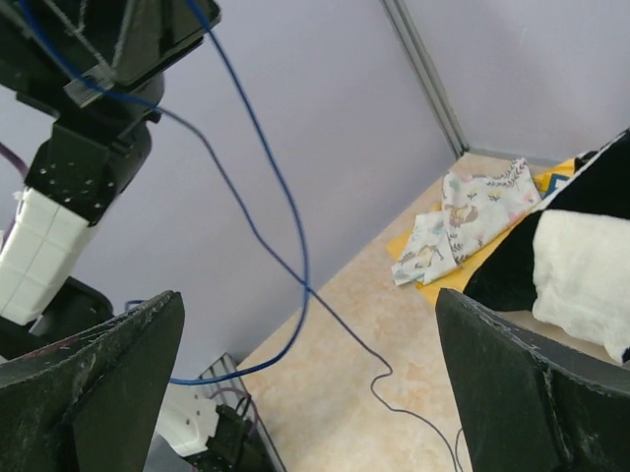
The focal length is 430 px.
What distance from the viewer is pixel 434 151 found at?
1018mm

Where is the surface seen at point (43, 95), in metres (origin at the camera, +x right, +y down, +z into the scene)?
(-0.180, -0.093, 0.282)

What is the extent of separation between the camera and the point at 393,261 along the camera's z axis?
2.805ft

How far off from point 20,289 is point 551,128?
84.3cm

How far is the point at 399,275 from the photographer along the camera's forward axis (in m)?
0.792

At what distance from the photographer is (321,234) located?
95.2 centimetres

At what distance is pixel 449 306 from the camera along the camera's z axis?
0.137 meters

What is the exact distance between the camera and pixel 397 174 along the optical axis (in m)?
0.991

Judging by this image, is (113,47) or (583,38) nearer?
(113,47)

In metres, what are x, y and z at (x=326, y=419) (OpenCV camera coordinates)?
(0.018, 0.290, 0.669)

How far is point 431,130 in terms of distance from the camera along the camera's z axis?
0.995 meters

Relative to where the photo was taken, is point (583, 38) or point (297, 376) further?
point (297, 376)

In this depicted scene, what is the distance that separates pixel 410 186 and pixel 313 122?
11.78 inches

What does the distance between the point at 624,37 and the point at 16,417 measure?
747mm

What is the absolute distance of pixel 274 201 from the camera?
2.885ft

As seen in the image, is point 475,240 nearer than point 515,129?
Yes

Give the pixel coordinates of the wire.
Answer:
(289, 197)

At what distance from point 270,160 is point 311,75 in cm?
18.6
